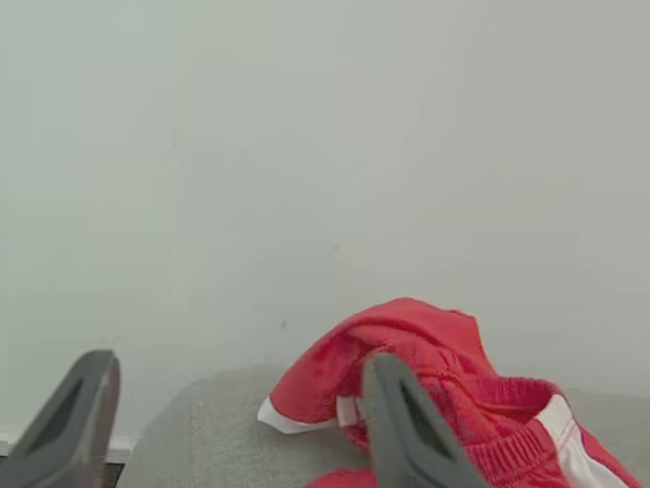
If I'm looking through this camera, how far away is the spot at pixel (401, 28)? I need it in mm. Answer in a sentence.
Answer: From the viewpoint of this photo, the spot at pixel (401, 28) is 603 mm away.
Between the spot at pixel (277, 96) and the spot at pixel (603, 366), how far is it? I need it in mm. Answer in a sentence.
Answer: In the real scene, the spot at pixel (603, 366) and the spot at pixel (277, 96) are separated by 532 mm, point to point.
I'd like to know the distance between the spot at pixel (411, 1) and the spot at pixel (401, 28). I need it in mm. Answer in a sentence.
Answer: A straight line from the spot at pixel (411, 1) to the spot at pixel (401, 28) would be 23 mm long.
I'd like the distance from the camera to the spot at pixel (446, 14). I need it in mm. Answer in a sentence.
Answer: As far as I can tell, the spot at pixel (446, 14) is 608 mm from the camera.
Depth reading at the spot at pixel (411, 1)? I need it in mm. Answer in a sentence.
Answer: The distance from the camera to the spot at pixel (411, 1) is 598 mm.
